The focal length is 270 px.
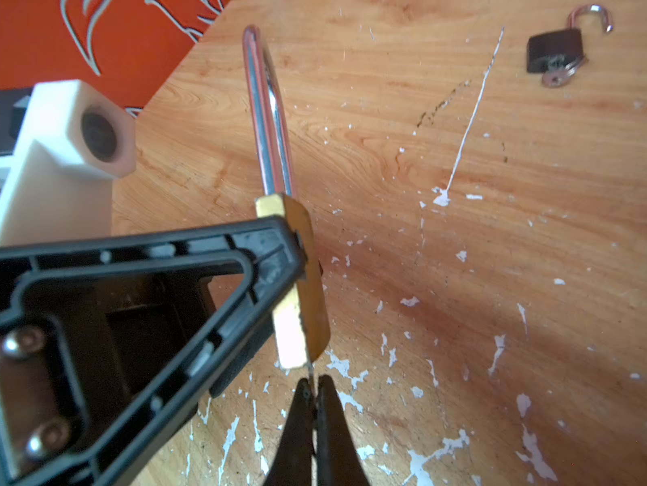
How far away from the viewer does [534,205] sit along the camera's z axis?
18.0 centimetres

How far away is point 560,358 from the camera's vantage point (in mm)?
147

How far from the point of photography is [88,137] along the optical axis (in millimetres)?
109

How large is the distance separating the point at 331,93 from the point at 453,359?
0.270m

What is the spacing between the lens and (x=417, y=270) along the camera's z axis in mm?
192

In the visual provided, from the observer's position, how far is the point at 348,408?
0.175 meters

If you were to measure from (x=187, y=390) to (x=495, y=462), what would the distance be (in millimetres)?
156

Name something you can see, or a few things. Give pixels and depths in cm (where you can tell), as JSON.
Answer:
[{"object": "small black padlock", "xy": [554, 50], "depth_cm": 20.5}, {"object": "key", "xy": [310, 370]}]

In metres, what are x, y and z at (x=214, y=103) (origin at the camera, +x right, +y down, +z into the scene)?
(-0.164, -0.196, 0.399)

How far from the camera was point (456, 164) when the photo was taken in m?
0.212

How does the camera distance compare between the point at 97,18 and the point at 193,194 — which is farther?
the point at 97,18

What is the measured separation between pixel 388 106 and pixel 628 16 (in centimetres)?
17.7

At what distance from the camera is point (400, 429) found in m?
0.161

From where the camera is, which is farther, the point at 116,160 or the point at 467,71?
the point at 467,71

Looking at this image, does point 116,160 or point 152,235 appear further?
point 116,160

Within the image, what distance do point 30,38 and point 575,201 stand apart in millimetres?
708

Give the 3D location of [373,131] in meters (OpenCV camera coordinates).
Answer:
(0.047, -0.100, 0.257)

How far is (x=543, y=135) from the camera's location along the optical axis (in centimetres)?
19.5
